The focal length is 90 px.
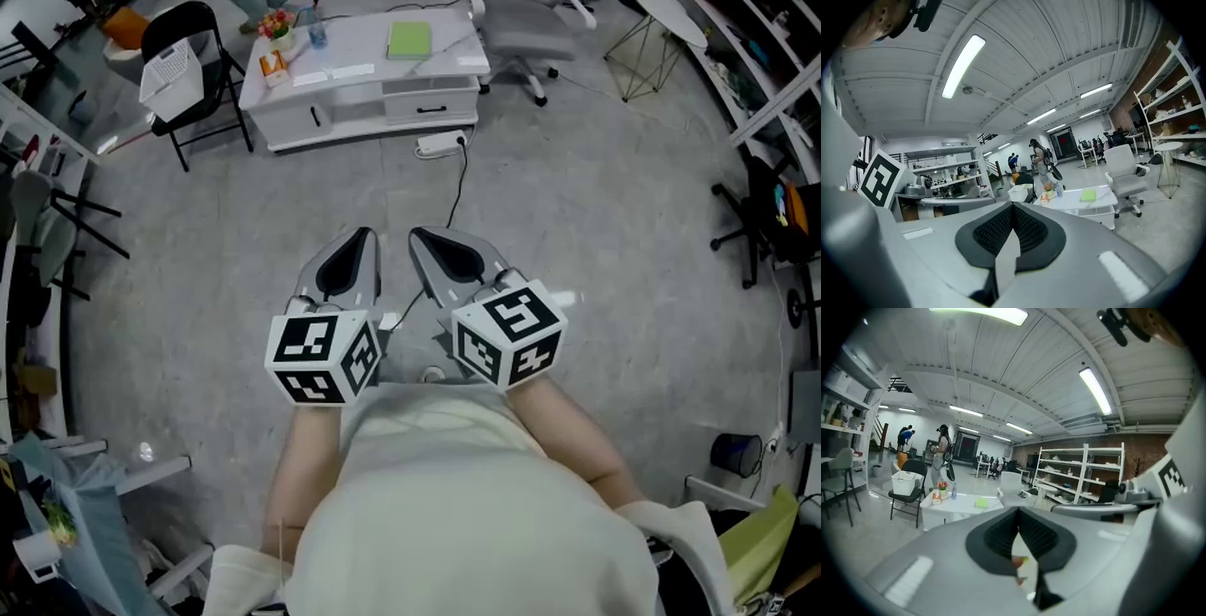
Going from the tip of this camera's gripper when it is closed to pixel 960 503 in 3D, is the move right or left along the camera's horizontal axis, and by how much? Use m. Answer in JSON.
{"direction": "left", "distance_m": 0.686}

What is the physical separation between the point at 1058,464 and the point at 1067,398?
255.5 centimetres

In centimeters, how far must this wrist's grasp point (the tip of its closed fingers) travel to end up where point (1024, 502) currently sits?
157.7

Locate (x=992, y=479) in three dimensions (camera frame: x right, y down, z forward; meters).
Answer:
(-1.165, 0.868, 4.337)

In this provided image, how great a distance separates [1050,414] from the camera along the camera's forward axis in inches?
102.64

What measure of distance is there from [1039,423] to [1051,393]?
177.1 cm

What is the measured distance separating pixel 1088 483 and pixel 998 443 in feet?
17.757

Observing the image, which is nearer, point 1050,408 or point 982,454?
point 1050,408

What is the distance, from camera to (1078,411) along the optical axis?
7.059 feet

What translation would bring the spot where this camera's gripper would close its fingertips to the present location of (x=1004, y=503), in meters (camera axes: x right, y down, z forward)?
(-0.195, 0.605, 1.262)

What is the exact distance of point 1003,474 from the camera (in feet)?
5.690

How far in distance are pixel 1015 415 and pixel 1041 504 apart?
330.9 cm

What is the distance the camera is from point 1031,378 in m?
1.547

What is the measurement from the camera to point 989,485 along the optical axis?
339.0 cm

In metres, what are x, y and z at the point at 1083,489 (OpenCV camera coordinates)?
(2.153, 0.876, 2.464)

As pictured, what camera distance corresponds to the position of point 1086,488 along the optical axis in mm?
2392

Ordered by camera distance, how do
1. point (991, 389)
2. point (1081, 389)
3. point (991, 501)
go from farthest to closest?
point (991, 389) → point (1081, 389) → point (991, 501)

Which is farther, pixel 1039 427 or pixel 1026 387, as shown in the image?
pixel 1039 427

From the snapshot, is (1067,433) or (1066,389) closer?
(1066,389)

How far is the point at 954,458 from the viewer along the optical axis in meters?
5.104

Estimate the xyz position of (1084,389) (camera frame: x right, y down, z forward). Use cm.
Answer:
(149.0, -157.7, 137.8)

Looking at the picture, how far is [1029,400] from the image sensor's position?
7.289 ft

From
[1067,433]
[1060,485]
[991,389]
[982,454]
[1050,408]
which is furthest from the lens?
[982,454]

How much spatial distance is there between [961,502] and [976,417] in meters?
4.344

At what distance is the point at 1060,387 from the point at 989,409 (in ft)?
8.582

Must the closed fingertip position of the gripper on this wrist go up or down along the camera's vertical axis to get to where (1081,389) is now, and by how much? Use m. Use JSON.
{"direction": "up", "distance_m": 1.644}

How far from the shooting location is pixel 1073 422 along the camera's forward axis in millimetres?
2491
